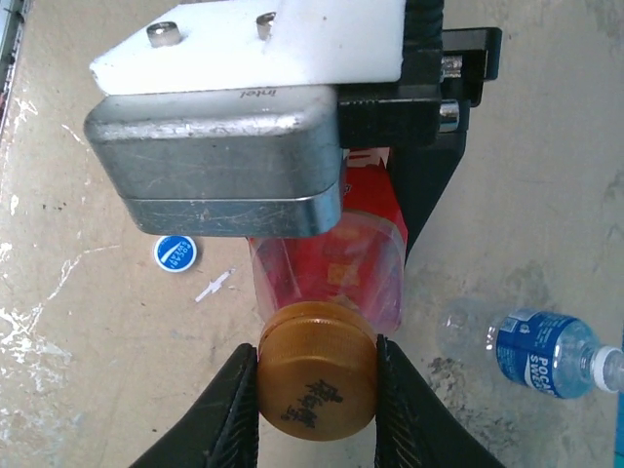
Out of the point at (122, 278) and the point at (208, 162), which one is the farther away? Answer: the point at (122, 278)
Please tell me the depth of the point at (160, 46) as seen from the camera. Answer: ~6.4 cm
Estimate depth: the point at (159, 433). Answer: ~27.8 cm
